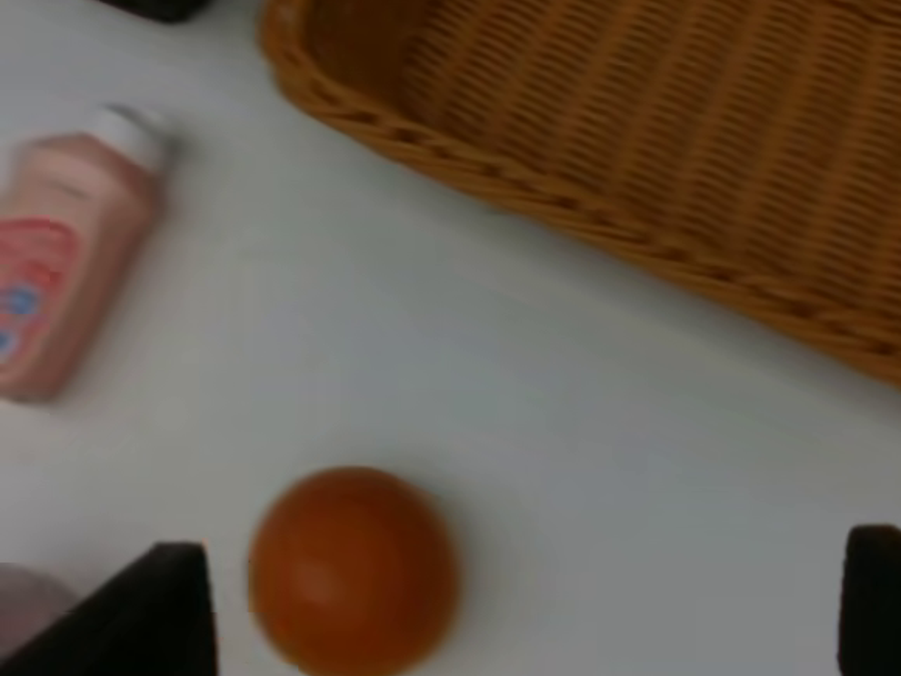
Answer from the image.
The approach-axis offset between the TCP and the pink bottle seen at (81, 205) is 205 mm.
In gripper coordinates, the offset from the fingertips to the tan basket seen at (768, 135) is 101 mm to the right, 11 mm up and 265 mm forward.
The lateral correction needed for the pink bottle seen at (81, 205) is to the left.
